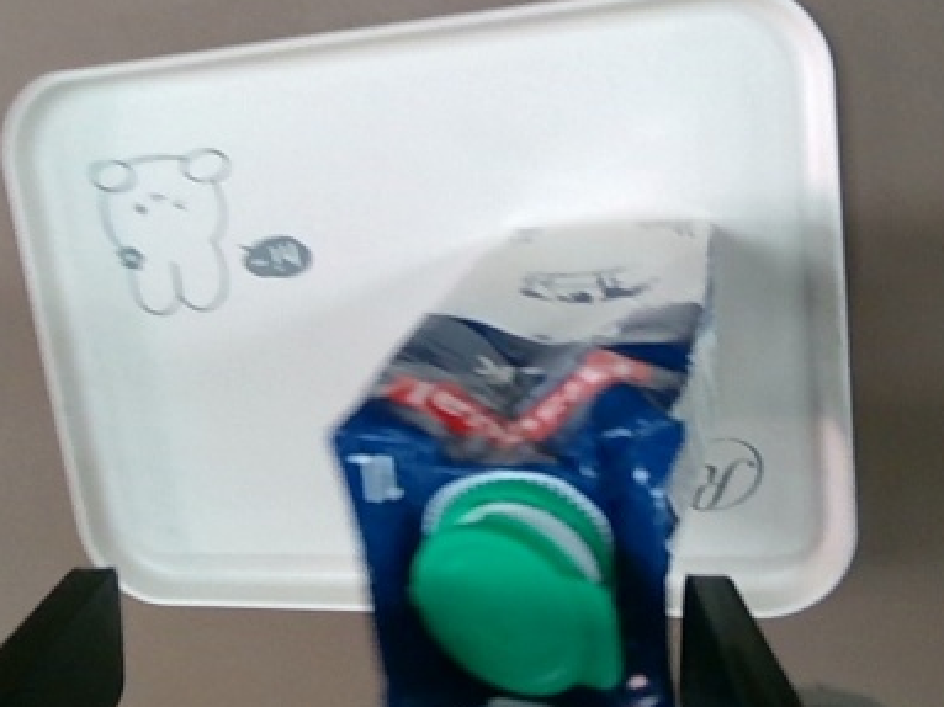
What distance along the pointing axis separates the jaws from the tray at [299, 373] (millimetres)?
198 mm
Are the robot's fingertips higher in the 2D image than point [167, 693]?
yes
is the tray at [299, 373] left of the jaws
yes
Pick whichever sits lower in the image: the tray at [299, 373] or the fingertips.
the fingertips
